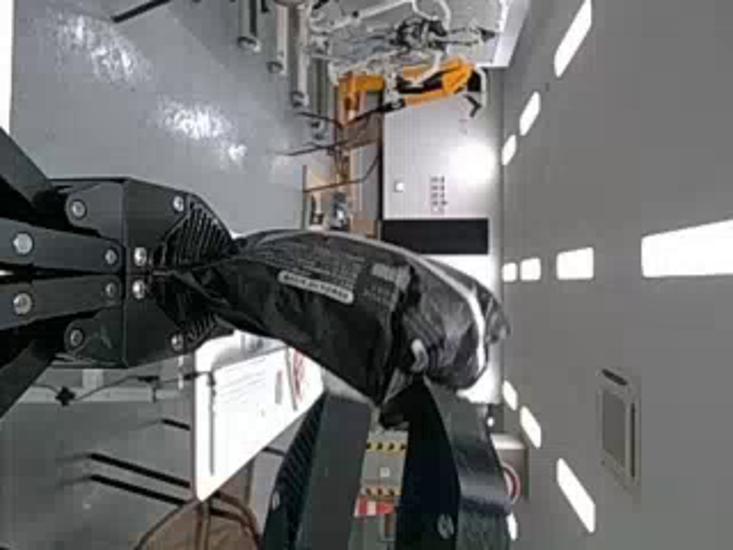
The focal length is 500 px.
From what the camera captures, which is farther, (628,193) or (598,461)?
(598,461)

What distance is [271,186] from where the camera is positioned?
369.3 centimetres

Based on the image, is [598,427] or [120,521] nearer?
[120,521]

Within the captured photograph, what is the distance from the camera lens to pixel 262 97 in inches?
136.61

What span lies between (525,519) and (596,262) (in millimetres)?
4861

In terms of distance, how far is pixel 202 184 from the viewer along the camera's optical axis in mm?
2616

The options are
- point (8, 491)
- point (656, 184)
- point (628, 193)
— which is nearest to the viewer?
point (8, 491)

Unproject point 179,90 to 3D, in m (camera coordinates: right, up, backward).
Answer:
(-0.881, 0.875, -2.386)

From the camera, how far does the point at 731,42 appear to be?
2392 mm

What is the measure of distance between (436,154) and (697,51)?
4963 mm

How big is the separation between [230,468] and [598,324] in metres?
3.948

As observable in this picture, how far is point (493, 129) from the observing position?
24.552ft

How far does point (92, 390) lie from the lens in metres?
1.202

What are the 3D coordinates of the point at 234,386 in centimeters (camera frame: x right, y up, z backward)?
(-31.9, -27.1, -122.6)

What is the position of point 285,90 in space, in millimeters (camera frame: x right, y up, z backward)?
(-652, 1490, -4028)

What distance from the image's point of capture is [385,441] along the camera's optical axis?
790.0cm

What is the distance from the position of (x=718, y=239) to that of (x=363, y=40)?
369.1 cm

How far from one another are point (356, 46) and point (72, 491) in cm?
450.6

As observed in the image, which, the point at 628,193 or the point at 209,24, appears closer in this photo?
the point at 209,24

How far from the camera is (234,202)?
3.039 metres

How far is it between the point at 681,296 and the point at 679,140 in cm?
96.0

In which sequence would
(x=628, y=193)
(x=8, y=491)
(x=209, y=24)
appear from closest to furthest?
(x=8, y=491) → (x=209, y=24) → (x=628, y=193)

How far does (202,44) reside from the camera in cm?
260.4
